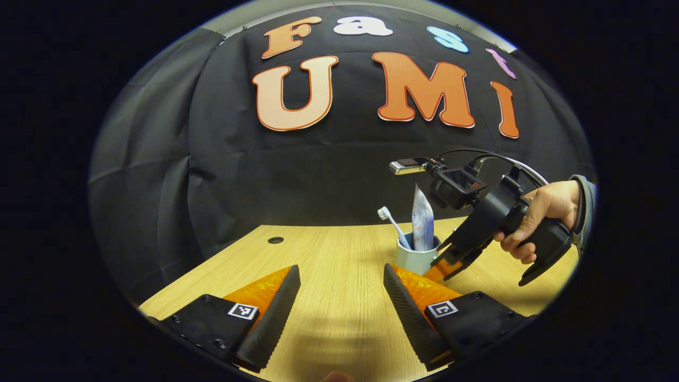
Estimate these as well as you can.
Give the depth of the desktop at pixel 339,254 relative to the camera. roughly 451 mm
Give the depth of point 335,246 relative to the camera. roughly 502 mm
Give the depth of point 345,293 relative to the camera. roughly 292 mm
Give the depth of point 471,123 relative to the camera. roughly 449 mm
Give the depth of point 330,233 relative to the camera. roughly 598 mm
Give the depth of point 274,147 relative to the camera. roughly 545 mm
